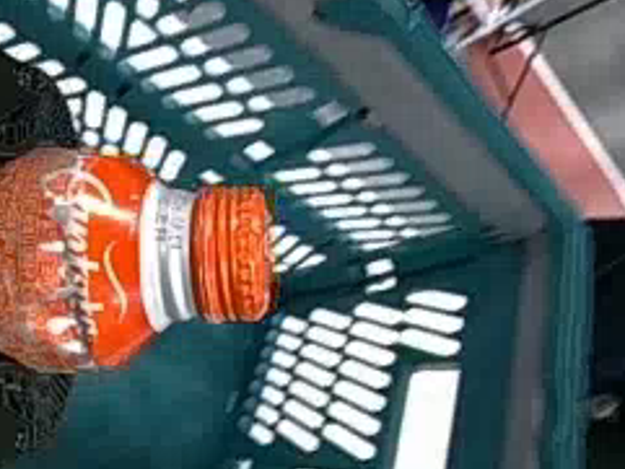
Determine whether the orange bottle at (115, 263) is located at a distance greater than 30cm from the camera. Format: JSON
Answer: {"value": false}
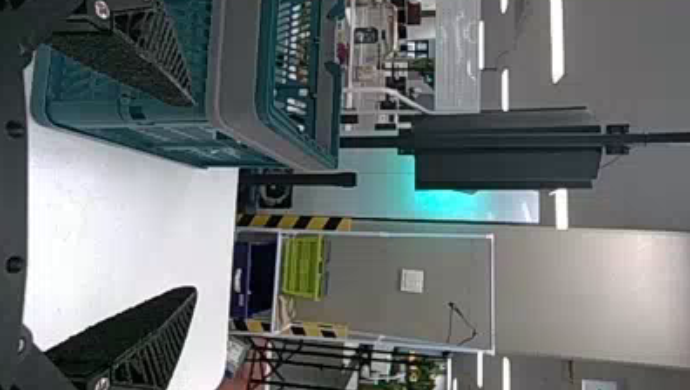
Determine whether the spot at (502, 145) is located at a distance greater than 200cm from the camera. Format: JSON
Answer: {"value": false}
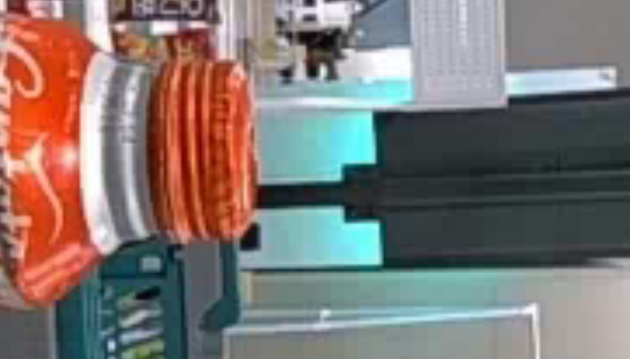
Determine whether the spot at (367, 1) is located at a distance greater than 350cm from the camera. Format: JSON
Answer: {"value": true}
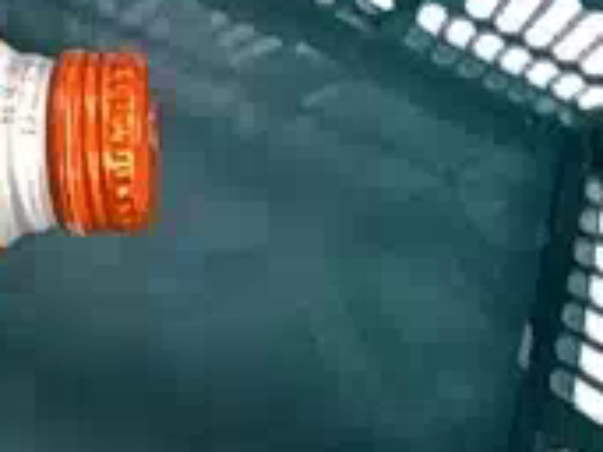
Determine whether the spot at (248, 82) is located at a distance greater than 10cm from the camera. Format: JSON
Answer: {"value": true}
